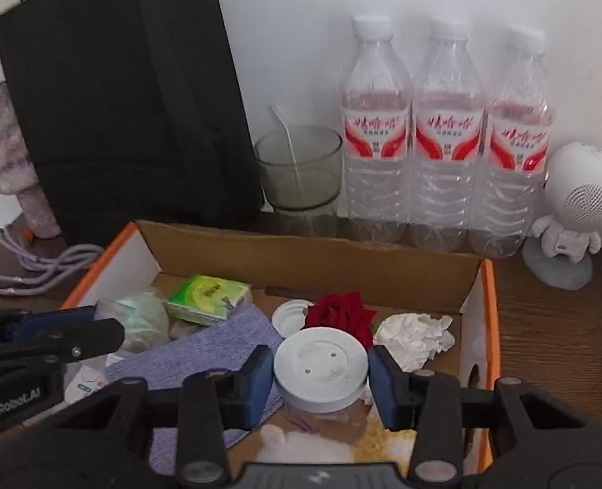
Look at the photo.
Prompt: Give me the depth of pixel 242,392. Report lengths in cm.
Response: 9.3 cm, roughly.

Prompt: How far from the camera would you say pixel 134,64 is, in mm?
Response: Looks like 274 mm.

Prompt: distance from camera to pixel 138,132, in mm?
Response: Estimated at 321 mm.

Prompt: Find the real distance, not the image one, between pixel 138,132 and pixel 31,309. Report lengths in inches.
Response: roughly 10.6 in

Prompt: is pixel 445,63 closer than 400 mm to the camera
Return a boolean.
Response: true

